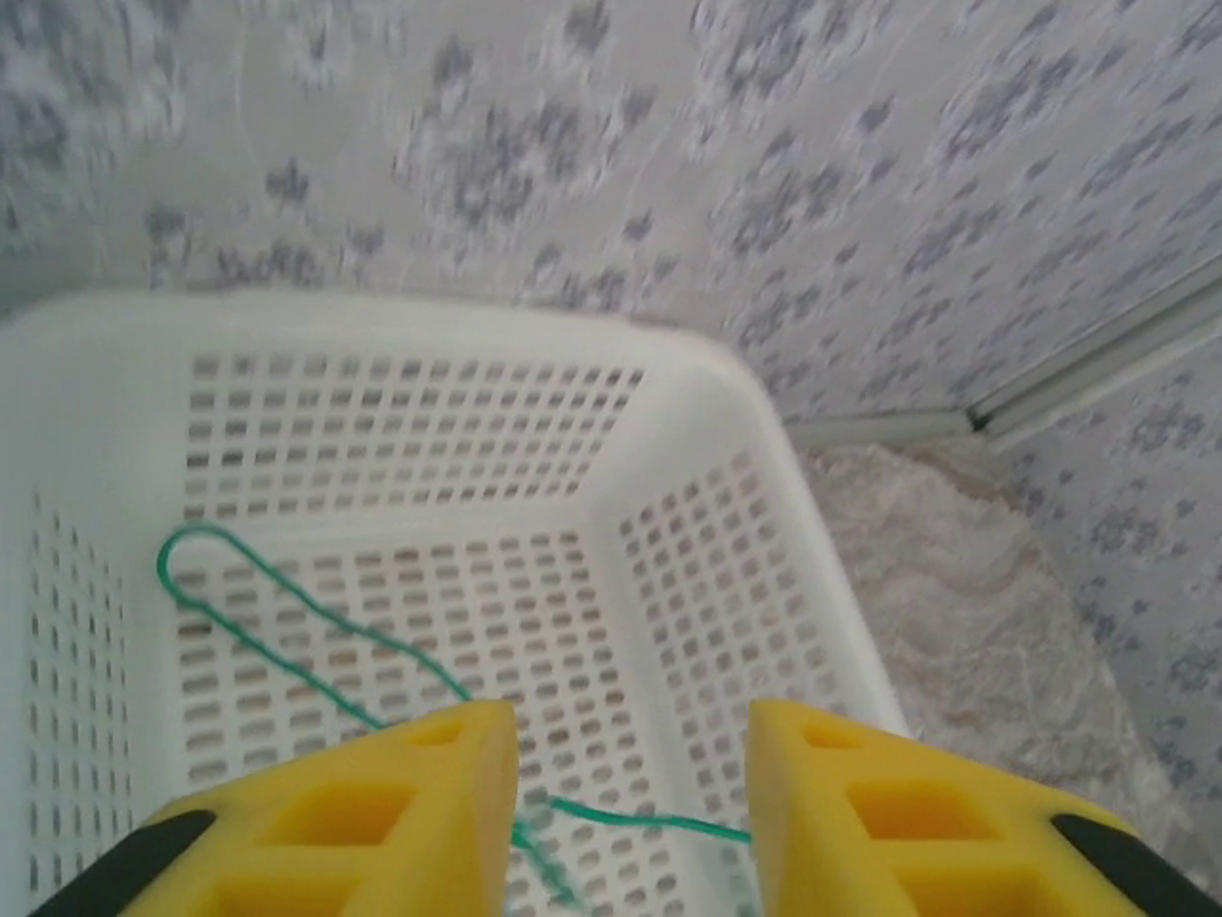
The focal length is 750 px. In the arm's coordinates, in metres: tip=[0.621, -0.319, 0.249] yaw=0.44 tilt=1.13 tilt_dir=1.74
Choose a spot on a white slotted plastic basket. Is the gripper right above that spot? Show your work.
White slotted plastic basket: pixel (562, 501)
Where the gripper would land: (311, 886)
Error right in the image ≈ 0.075 m
Error up in the image ≈ 0.164 m
Image right, in the arm's axes = (cos(yaw), sin(yaw)) = (cos(0.44), sin(0.44)) = (0.905, 0.426)
Image up, in the arm's axes = (-sin(yaw), cos(yaw)) = (-0.426, 0.905)
Move = error right * image right + error up * image up = 0.075 * (0.905, 0.426) + 0.164 * (-0.426, 0.905) = (-0.002, 0.180) m
New position = tip + move = (0.621, -0.319) + (-0.002, 0.180) = (0.619, -0.139) m
Length of the move = sqrt((-0.002)^2 + 0.180^2) = 0.180 m
Lined up (within 0.02 m)? 0.180 >= 0.02, so no
